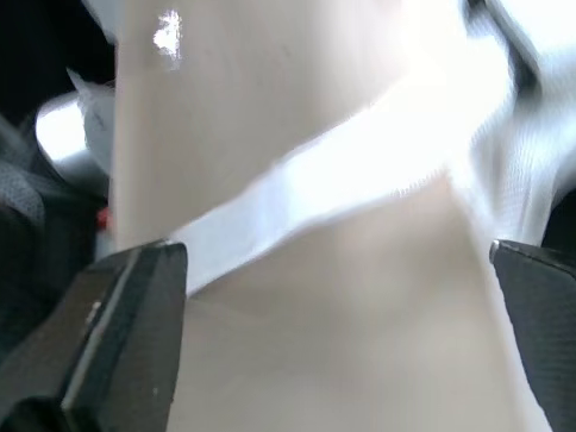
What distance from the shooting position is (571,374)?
0.243 feet

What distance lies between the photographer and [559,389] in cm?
7.7

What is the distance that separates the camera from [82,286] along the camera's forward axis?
71mm

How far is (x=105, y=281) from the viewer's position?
0.234 feet

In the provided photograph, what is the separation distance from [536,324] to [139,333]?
0.229 feet

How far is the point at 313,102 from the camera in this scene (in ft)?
0.586

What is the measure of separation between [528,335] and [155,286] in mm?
70

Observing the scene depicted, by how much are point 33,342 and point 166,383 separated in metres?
0.025

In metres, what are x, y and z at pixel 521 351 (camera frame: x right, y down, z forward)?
(0.047, 0.027, 0.092)

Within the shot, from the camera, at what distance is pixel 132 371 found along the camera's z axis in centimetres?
6.5

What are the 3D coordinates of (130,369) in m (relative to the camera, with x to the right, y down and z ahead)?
(-0.022, 0.021, 0.064)

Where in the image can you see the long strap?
(318, 189)

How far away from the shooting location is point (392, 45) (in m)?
0.186

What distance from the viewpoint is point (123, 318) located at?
6.5 cm

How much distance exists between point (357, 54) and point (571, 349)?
0.477 ft
